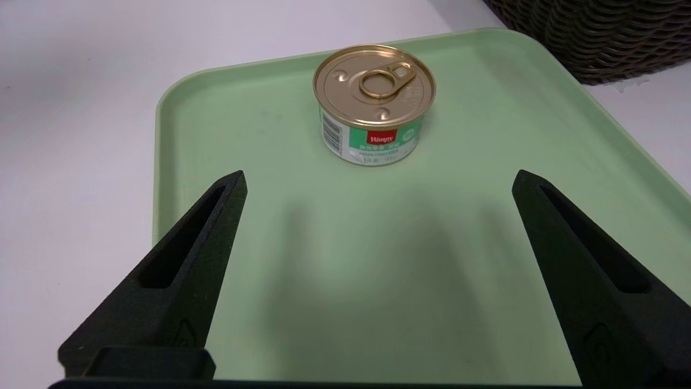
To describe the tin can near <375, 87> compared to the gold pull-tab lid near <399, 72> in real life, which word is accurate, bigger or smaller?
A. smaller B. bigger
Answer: B. bigger
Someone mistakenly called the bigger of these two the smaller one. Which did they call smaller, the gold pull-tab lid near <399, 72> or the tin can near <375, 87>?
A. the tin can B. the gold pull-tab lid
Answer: A. the tin can
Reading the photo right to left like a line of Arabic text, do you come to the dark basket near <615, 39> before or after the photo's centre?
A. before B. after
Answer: A. before
